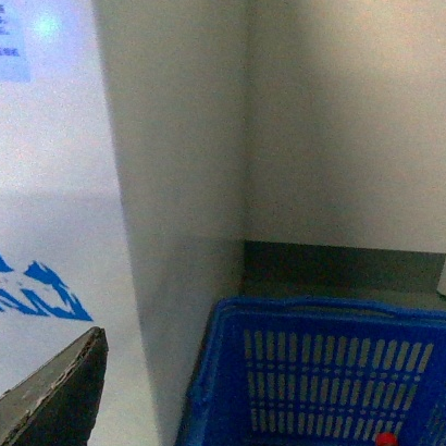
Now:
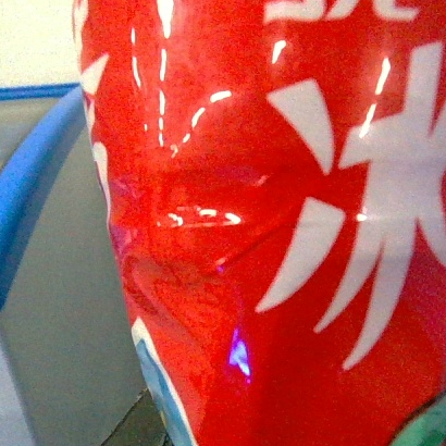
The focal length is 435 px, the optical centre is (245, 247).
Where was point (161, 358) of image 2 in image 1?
moved
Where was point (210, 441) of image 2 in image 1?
moved
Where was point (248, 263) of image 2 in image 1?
out of view
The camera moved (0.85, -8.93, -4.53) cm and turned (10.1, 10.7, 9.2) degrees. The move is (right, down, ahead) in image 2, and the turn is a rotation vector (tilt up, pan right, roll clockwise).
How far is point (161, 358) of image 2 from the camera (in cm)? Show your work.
In image 1: it moved, so can't triangulate
Estimated depth ≈ 6.3 cm
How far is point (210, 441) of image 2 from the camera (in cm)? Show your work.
In image 1: it moved, so can't triangulate
Estimated depth ≈ 6.1 cm
